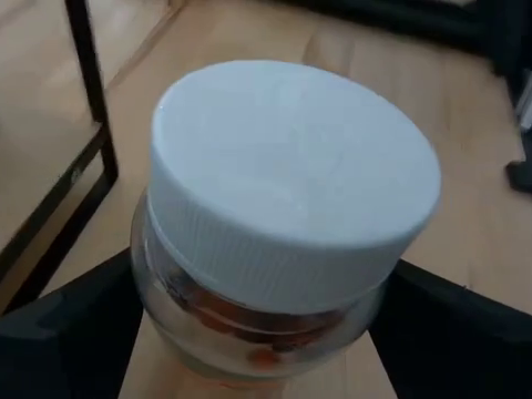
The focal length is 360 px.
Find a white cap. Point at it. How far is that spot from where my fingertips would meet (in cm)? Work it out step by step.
Where the fingertips would meet: pixel (255, 265), depth: about 11.0 cm
White cap: pixel (294, 187), depth: about 5.7 cm
Forward = object depth - fingertip depth = 5.7 - 11.0 = -5.3 cm
Right of the fingertips: about 0.1 cm
Down from the fingertips: about -2.1 cm
Total distance = sqrt(forward^2 + right^2 + down^2) = sqrt((-5.3)^2 + 0.1^2 + (-2.1)^2) = 5.7 cm
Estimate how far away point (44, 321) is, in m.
0.06
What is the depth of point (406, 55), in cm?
36.4
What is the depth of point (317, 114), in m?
0.07
